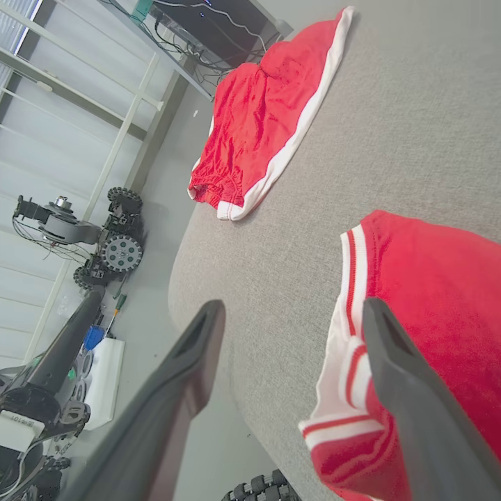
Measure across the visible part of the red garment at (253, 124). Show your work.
True size ~ 22.9 cm
Opposite edges: (210, 204), (306, 28)
Size in the image = sqrt((306 - 210)**2 + (204 - 28)**2) = 200 px
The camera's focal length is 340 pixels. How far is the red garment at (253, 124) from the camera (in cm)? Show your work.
Depth = focal length * true size / size in the image = 340 * 22.9 / 200 = 38.9 cm
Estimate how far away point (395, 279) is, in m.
0.185
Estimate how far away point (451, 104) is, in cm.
21.8
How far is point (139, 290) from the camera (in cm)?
171.7
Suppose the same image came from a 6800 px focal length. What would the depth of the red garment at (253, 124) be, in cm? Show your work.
Depth = focal length * true size / size in the image = 6800 * 22.9 / 200 = 778.6 cm
